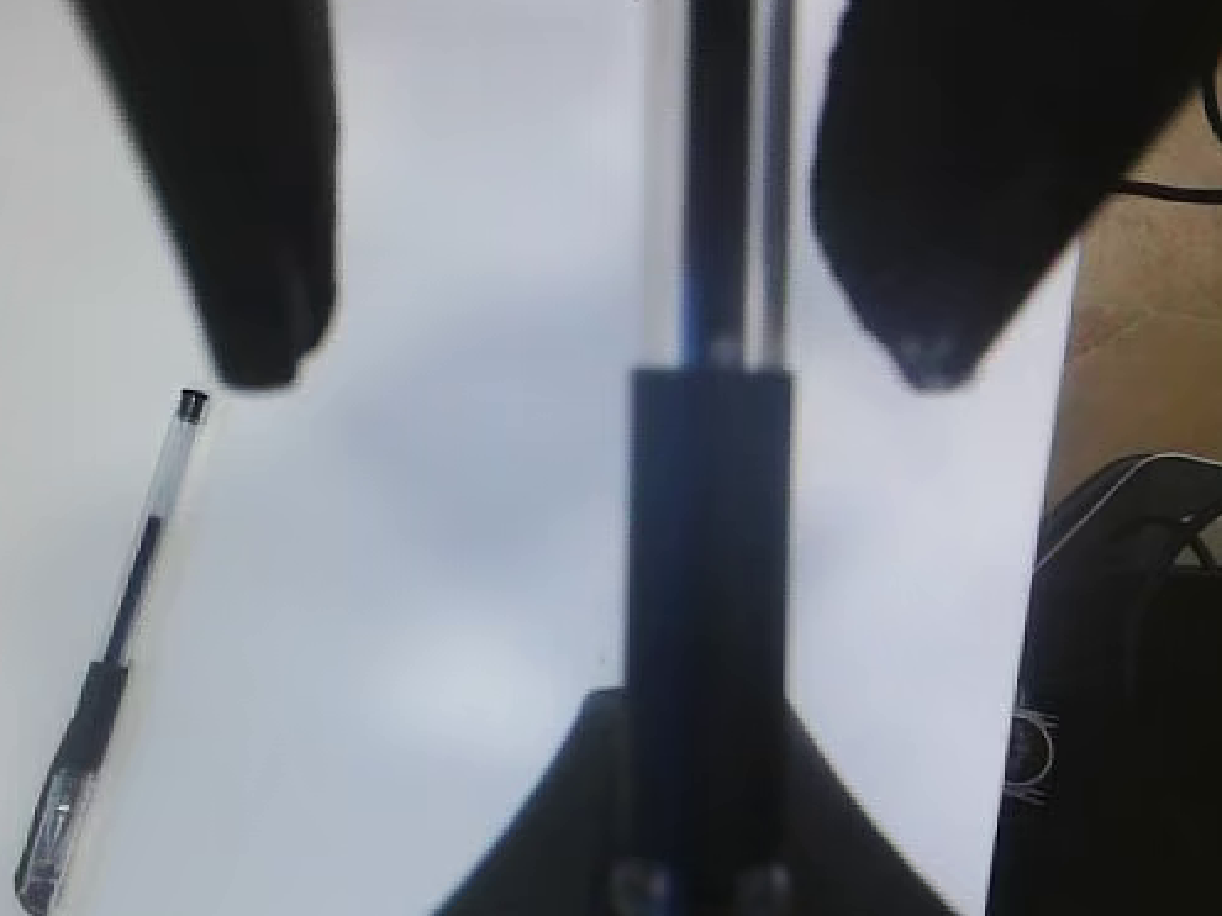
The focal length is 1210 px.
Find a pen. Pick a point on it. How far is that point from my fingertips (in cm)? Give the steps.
Where the fingertips would meet: at (688, 781), depth ≈ 12.0 cm
Pen: at (67, 786), depth ≈ 33.6 cm
Forward = object depth - fingertip depth = 33.6 - 12.0 = 21.6 cm
Right of the fingertips ≈ -16.6 cm
Down from the fingertips ≈ 5.7 cm
Distance = √(forward² + right² + down²) = √(21.6² + (-16.6)² + 5.7²) = 27.8 cm
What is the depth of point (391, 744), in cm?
33.6
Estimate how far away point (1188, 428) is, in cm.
108.6
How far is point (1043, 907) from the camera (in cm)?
74.3
